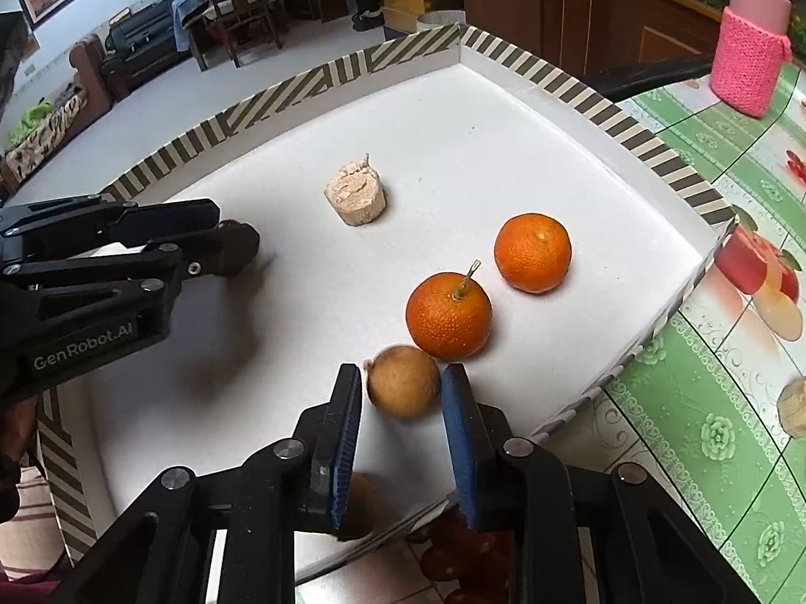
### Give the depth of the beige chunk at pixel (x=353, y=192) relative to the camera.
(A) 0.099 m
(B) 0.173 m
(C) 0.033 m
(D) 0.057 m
(B)

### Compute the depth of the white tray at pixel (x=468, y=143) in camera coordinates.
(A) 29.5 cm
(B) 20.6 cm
(B)

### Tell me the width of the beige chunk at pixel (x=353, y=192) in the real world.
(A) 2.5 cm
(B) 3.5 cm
(A)

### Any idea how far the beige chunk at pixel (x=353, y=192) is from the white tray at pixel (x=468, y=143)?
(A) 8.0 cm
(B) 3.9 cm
(A)

